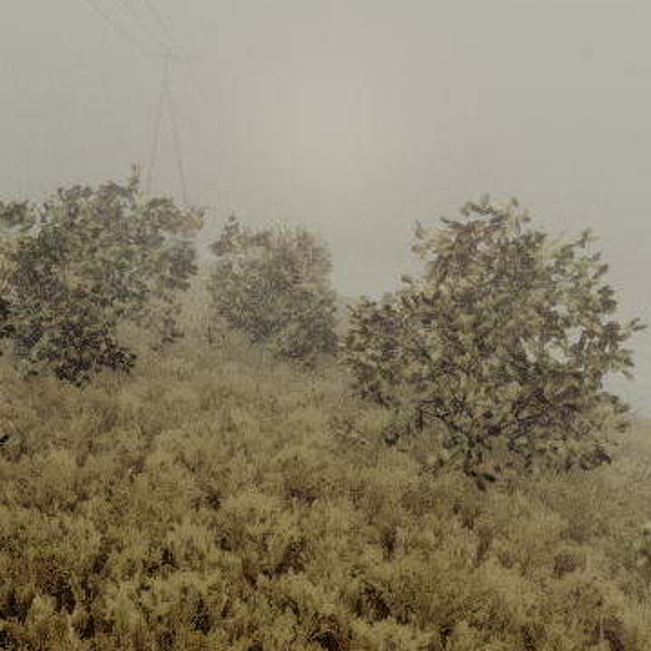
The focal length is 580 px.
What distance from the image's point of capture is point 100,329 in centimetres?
838

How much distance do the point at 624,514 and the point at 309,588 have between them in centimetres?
504

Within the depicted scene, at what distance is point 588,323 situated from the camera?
7.92m

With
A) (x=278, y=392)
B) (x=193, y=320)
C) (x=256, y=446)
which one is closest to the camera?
(x=256, y=446)

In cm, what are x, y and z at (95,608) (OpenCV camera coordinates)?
(-184, 225, 444)

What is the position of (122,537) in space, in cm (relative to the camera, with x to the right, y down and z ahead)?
(-196, 203, 537)

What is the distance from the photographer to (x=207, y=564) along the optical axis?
205 inches

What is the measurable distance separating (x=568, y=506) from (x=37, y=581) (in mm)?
6070

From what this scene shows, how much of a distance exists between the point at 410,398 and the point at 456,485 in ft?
12.6

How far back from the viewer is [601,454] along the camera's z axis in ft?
25.9

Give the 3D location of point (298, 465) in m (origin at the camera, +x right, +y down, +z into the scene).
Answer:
(-0.40, 1.80, 7.60)

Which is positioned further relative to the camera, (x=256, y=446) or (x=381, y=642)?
(x=256, y=446)

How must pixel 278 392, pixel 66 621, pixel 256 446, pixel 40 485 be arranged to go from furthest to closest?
1. pixel 278 392
2. pixel 256 446
3. pixel 40 485
4. pixel 66 621

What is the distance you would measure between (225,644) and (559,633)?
8.31 feet

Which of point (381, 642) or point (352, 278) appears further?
point (352, 278)

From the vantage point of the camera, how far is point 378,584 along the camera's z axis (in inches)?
211

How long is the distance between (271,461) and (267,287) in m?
5.12

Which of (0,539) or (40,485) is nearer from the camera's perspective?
(0,539)

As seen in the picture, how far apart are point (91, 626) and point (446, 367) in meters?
5.60

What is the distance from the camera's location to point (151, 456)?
6.80 meters

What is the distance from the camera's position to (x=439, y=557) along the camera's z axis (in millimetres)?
5323

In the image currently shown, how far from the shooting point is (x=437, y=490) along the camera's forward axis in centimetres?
744
